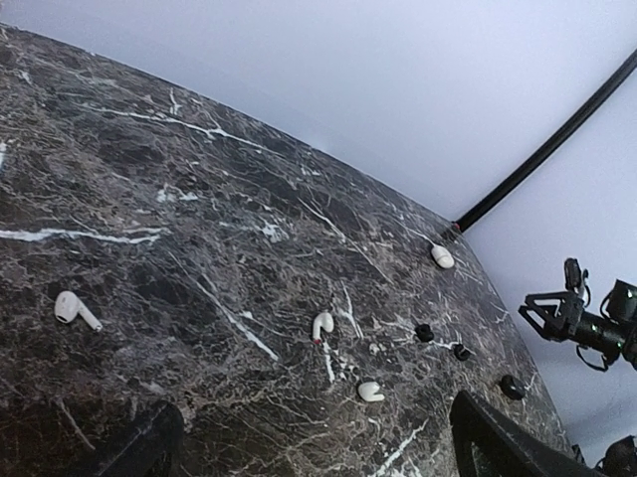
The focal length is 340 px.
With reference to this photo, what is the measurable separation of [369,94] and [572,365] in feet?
2.611

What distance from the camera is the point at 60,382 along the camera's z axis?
0.454ft

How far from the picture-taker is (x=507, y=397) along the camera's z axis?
0.459 m

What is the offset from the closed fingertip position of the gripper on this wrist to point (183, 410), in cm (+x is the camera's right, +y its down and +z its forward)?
(-7.8, 4.8, 8.5)

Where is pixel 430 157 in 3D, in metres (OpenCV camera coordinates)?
(0.273, -0.188, 0.729)

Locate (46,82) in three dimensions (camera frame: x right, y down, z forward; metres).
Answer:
(-0.277, -0.165, 0.257)

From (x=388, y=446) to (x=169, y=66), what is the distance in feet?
1.772

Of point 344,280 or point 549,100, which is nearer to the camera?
point 344,280

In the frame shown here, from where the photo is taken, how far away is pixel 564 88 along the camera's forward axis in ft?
2.135

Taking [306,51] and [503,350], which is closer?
[306,51]

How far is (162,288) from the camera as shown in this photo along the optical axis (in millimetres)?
224

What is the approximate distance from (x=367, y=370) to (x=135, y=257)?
0.225 m

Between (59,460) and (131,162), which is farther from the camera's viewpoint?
(131,162)

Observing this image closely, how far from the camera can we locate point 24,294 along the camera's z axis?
0.151 m

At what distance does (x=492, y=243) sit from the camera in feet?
2.972

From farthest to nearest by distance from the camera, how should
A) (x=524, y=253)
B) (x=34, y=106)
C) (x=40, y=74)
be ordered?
(x=524, y=253), (x=40, y=74), (x=34, y=106)

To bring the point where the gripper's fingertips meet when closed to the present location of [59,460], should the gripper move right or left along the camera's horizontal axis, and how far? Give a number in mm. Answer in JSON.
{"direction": "left", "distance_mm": 127}

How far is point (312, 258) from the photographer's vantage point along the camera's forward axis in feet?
1.197

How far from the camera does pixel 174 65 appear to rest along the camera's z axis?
42.8 cm

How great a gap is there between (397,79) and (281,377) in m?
0.531

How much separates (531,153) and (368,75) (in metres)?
0.608

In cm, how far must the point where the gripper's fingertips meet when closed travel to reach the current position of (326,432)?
16.4

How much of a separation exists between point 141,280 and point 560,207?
0.975 m

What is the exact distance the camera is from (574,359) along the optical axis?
0.639 metres

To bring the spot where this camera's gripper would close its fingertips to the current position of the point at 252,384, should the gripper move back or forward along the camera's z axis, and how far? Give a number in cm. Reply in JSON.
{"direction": "forward", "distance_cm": 12.8}

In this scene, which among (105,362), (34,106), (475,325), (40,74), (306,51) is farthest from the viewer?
(475,325)

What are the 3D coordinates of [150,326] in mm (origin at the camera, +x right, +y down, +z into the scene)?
(-103, 56, 200)
